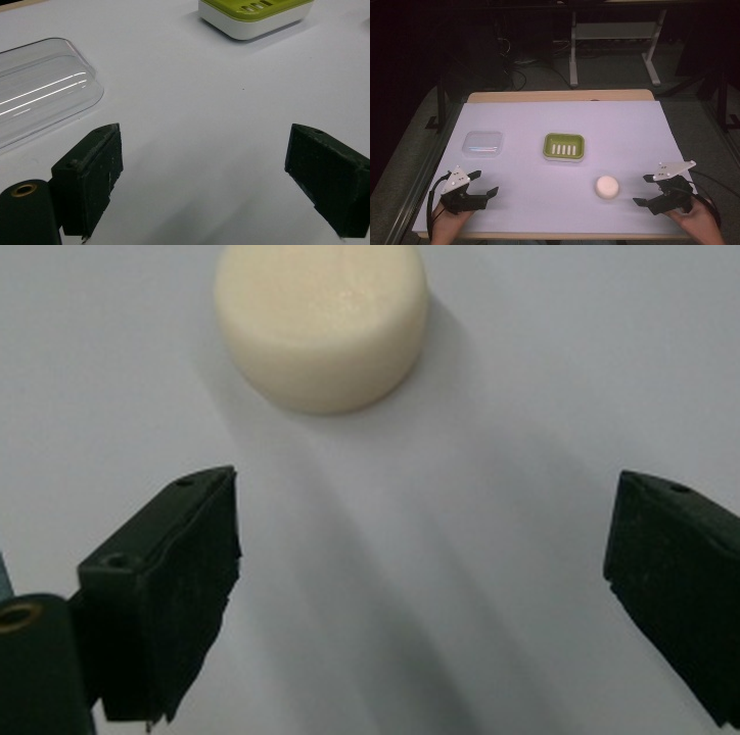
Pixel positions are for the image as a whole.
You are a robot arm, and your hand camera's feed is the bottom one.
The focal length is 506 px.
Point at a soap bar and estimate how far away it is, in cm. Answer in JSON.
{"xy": [325, 301], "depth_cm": 14.3}
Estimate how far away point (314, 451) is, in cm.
16.2
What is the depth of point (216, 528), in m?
0.08
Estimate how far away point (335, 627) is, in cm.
14.1
